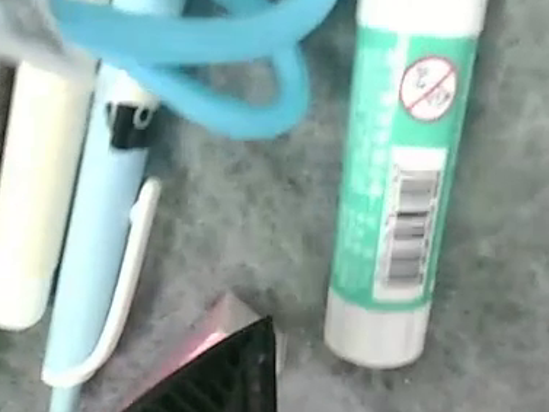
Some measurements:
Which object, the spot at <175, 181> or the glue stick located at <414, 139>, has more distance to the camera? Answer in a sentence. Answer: Seen from the camera, of the spot at <175, 181> and the glue stick located at <414, 139> the further one is the spot at <175, 181>.
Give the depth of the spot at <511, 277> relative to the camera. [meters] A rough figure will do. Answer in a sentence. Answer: The distance between the lens and the spot at <511, 277> is 0.14 meters.
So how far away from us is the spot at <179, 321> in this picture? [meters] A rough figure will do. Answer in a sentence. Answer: The distance between the lens and the spot at <179, 321> is 0.15 meters.
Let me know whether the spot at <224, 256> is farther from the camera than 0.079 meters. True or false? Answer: True
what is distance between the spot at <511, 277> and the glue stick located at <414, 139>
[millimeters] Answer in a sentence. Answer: The spot at <511, 277> and the glue stick located at <414, 139> are 44 millimeters apart.
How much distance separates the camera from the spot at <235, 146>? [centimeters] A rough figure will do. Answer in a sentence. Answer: From the viewpoint of this photo, the spot at <235, 146> is 13 centimeters away.
